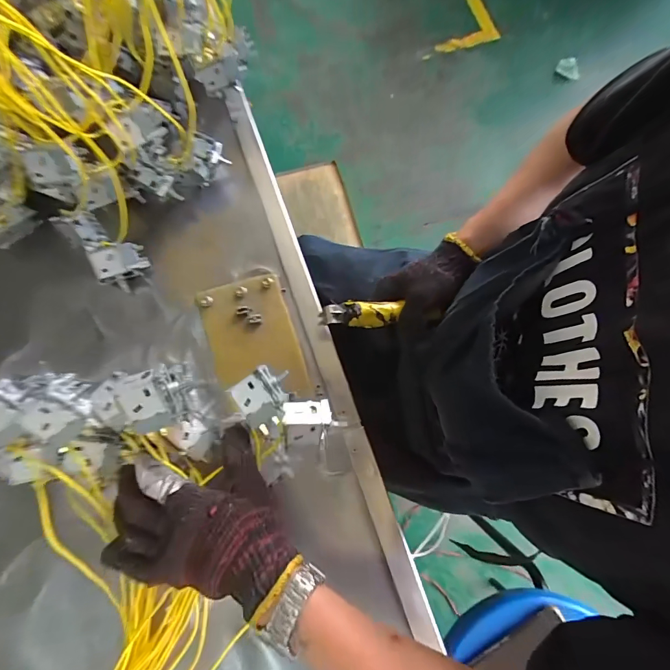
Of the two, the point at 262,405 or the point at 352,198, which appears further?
the point at 352,198

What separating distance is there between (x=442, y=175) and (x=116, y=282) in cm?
107.1

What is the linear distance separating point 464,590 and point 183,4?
1.41 m

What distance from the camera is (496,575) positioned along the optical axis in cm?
106.4

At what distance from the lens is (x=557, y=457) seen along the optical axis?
0.24m

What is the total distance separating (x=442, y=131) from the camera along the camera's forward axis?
1186mm

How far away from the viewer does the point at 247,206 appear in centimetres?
50.7

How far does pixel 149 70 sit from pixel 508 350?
505mm

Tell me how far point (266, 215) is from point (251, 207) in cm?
2.3

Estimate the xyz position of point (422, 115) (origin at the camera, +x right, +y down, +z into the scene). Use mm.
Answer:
(273, -687, 1193)

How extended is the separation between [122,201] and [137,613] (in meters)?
0.41

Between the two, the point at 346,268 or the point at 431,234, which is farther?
the point at 431,234

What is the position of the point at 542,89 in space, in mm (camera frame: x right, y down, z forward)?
(699, -828, 1285)

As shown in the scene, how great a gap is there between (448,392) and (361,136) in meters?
0.96

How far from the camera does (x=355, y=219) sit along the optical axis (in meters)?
1.18

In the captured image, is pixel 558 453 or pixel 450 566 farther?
pixel 450 566

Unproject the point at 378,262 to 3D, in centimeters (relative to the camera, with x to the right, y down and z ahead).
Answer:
(6.4, -10.8, 56.6)

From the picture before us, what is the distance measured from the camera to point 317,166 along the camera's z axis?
4.059 ft

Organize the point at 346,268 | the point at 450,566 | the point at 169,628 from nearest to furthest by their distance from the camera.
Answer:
1. the point at 169,628
2. the point at 346,268
3. the point at 450,566

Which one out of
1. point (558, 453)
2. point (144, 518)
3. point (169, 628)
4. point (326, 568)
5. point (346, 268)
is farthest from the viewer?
point (346, 268)

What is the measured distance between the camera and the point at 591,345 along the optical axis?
239 mm

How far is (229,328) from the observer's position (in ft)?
1.43

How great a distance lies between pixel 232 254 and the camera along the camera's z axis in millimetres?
463
